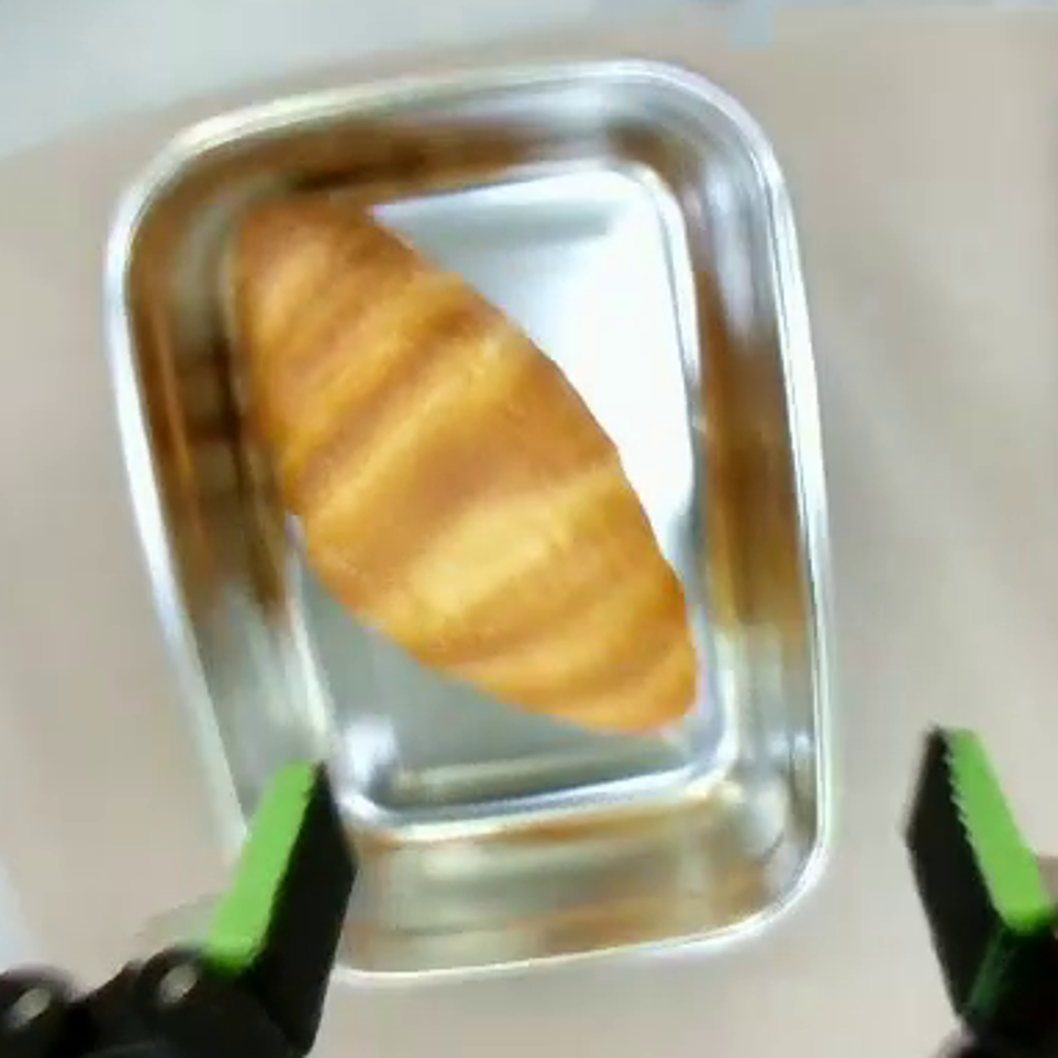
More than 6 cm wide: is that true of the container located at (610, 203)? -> yep
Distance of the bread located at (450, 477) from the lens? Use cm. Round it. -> 20 cm
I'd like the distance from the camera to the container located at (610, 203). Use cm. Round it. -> 22 cm
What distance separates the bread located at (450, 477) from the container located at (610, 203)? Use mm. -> 76 mm
